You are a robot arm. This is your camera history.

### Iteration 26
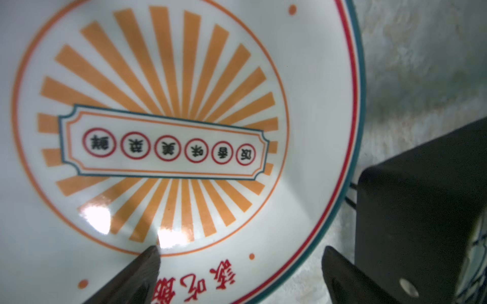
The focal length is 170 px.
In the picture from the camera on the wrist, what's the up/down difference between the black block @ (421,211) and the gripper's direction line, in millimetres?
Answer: 25 millimetres up
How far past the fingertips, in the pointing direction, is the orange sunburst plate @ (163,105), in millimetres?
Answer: approximately 29 millimetres
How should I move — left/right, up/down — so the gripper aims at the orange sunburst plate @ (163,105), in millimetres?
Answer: 39 millimetres to the left; 70 millimetres up

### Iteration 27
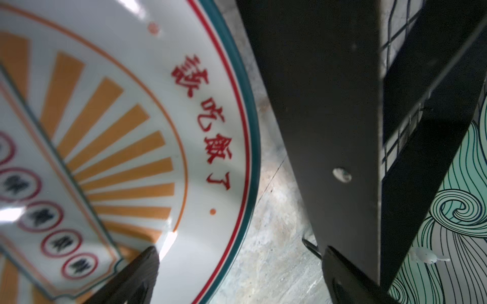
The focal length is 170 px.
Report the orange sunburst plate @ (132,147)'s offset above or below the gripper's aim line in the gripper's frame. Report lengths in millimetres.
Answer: 55 millimetres up

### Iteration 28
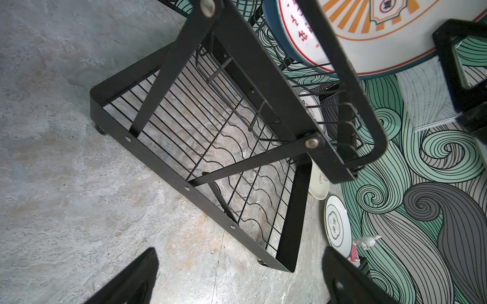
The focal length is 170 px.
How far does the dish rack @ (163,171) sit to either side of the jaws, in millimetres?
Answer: 105 millimetres to the left
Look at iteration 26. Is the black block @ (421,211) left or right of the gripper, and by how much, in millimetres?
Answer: 94 millimetres to the right
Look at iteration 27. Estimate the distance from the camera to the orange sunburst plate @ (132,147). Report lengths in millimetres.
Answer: approximately 82 millimetres
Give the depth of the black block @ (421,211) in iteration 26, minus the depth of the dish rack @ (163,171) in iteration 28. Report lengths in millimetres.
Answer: -152 millimetres
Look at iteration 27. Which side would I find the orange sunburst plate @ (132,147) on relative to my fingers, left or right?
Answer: left
